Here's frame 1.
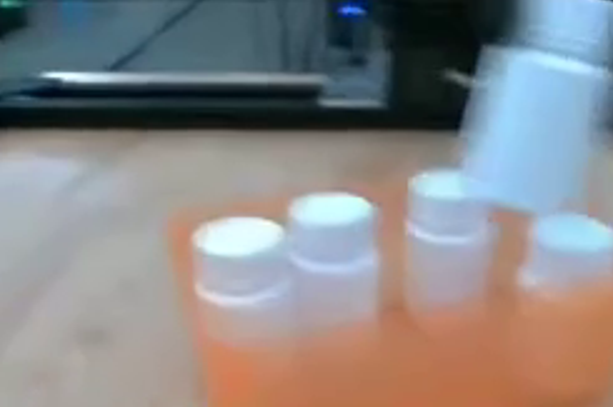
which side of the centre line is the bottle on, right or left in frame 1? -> right
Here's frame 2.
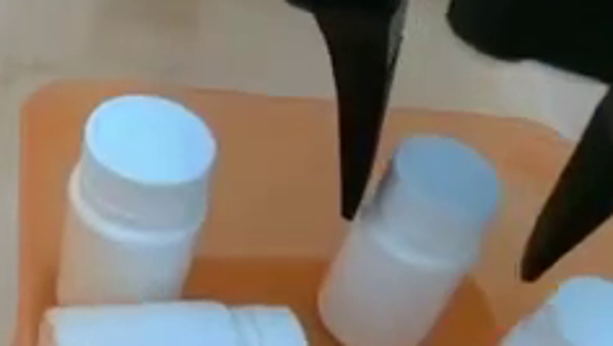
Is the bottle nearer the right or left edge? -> left
